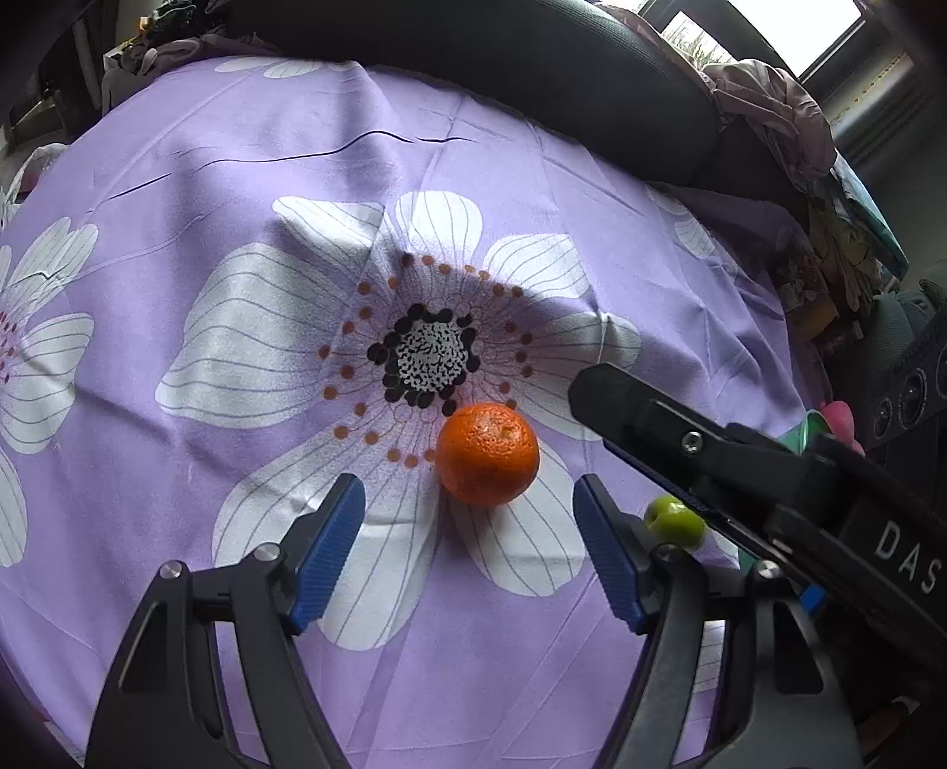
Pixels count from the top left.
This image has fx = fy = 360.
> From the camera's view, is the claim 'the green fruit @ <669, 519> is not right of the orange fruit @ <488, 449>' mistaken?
yes
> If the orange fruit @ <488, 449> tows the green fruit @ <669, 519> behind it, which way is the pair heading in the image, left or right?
left
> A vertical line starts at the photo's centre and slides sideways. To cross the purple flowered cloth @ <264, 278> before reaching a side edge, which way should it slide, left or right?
left
